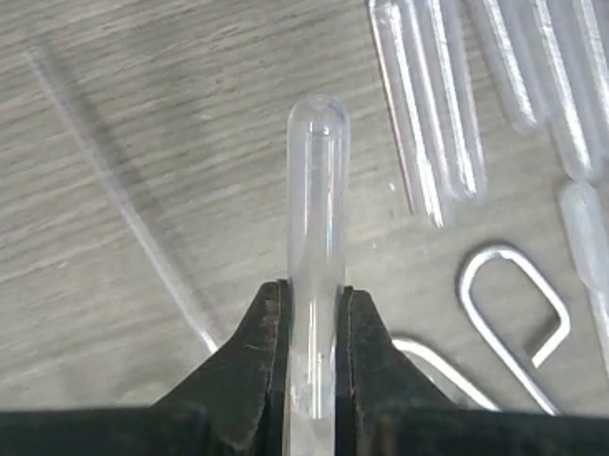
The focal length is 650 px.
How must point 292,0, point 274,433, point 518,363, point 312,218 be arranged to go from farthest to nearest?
1. point 518,363
2. point 292,0
3. point 312,218
4. point 274,433

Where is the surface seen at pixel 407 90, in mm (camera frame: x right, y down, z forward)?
(33, -44, 206)

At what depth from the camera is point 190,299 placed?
0.743 ft

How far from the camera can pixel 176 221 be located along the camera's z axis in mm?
217

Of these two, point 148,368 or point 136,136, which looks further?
point 148,368

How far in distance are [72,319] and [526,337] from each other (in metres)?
0.16

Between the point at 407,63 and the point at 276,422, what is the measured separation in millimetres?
150

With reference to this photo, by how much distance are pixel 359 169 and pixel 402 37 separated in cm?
4.4

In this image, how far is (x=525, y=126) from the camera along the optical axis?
212mm

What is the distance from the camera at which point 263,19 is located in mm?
196

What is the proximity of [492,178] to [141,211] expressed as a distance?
0.12 meters

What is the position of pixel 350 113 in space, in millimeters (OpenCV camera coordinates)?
(15, -37, 208)

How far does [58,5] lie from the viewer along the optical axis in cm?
19.2

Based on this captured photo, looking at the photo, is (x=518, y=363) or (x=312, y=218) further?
(x=518, y=363)

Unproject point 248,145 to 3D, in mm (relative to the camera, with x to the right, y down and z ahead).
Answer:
(-18, -27, 209)

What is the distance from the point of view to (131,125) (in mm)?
205

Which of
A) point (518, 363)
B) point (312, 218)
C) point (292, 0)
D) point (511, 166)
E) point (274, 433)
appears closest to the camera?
point (274, 433)

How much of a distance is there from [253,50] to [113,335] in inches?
4.32

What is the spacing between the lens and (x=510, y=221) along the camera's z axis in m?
0.22

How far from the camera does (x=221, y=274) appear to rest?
0.22 metres

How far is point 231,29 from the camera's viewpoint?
0.645ft

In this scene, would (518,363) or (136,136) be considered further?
(518,363)

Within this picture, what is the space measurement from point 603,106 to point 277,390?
0.17 m
